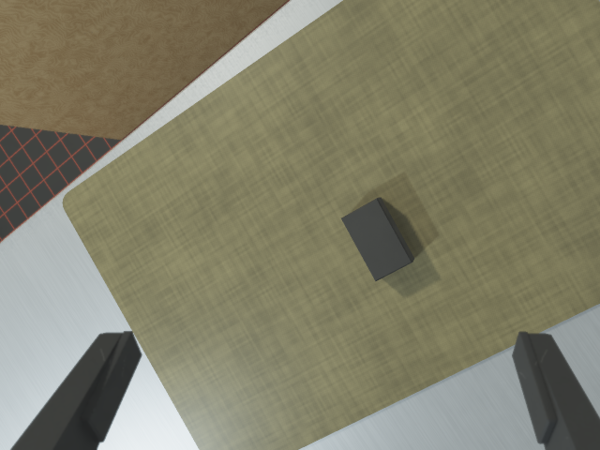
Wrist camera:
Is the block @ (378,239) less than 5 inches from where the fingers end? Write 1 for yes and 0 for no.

0

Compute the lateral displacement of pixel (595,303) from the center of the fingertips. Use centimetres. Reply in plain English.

Measured sideways from the fingers, the position of pixel (595,303) is 17.2 centimetres to the right.

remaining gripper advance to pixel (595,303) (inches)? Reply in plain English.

Measured along the approach axis, the fingertips are short of pixel (595,303) by 5.9 inches.

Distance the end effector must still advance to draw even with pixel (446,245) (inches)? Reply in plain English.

Counting only the direction the gripper points, pixel (446,245) is ahead of the jaw tips by 7.4 inches.

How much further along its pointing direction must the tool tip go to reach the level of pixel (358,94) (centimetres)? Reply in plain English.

Along the tool axis, pixel (358,94) sits beyond the tool tip by 25.6 centimetres.

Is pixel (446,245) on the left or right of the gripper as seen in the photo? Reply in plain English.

Relative to my fingers, pixel (446,245) is on my right.

